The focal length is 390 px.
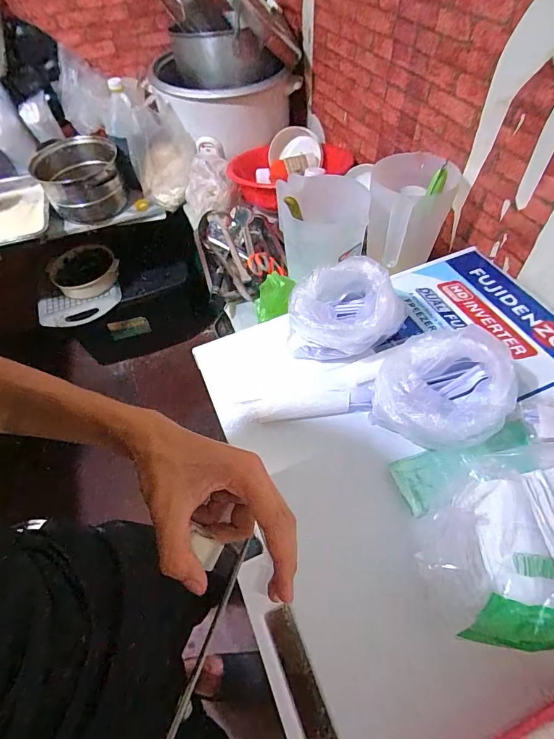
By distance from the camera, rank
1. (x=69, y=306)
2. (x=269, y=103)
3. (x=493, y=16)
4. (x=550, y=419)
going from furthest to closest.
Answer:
(x=69, y=306) → (x=269, y=103) → (x=493, y=16) → (x=550, y=419)

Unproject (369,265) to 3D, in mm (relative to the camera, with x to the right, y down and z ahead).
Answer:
(140, -158, 591)

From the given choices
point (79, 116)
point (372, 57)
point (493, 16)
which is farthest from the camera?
point (79, 116)

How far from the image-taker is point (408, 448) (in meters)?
0.517

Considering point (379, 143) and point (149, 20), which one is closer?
point (379, 143)

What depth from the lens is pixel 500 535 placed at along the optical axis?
378mm

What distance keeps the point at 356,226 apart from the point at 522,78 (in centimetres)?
34.2

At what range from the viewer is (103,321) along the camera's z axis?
1.544m

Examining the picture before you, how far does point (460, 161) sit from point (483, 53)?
178 millimetres

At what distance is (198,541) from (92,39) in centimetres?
160.7

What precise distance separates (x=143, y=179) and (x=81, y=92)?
305mm

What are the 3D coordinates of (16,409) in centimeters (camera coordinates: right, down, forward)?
(-21.7, 3.3, 32.4)

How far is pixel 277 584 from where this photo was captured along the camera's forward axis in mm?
268

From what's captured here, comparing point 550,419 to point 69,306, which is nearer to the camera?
point 550,419

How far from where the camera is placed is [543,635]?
0.336 meters

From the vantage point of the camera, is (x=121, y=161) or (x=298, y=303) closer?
(x=298, y=303)

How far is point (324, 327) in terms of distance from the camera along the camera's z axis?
532 millimetres

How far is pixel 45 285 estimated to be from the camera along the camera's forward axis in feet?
4.739

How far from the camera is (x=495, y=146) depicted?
0.714 meters

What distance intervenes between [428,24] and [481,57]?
164mm

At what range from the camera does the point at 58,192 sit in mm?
1125

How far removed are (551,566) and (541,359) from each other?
13.81 inches

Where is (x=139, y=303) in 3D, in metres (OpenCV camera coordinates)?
(-0.548, -0.262, 1.549)
